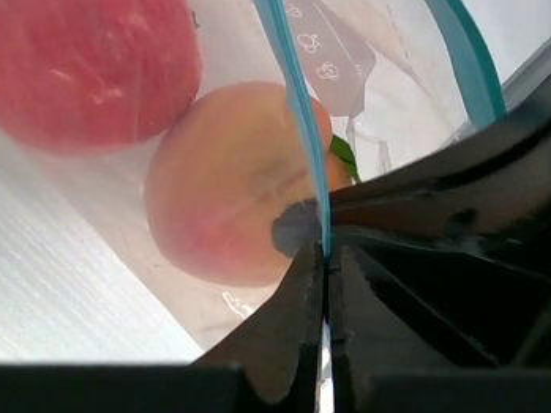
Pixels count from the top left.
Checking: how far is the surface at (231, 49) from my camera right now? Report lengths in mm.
282 mm
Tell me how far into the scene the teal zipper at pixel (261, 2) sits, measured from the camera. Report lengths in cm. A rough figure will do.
28 cm
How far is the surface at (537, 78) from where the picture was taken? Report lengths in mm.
384 mm
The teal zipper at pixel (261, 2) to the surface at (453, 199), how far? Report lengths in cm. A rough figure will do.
18 cm
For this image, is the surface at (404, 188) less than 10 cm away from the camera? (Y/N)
N
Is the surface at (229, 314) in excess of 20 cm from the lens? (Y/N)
Y
